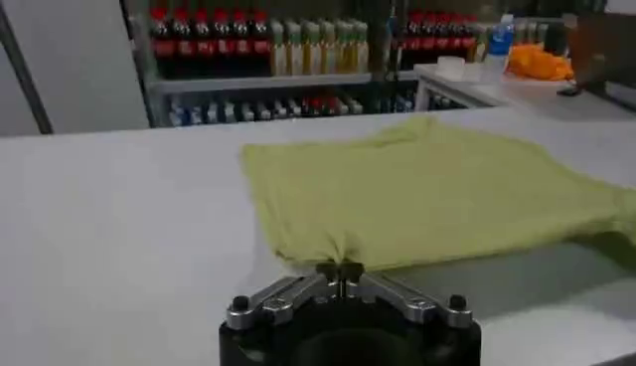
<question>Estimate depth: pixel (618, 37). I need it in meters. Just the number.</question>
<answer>0.815</answer>
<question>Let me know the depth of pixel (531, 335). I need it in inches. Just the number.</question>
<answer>10.8</answer>
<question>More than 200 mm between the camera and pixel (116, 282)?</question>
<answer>Yes</answer>
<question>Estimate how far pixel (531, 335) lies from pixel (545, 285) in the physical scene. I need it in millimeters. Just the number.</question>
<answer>72</answer>
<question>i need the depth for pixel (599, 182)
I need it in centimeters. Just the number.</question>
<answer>49.6</answer>
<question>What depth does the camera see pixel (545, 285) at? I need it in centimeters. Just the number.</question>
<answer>32.3</answer>
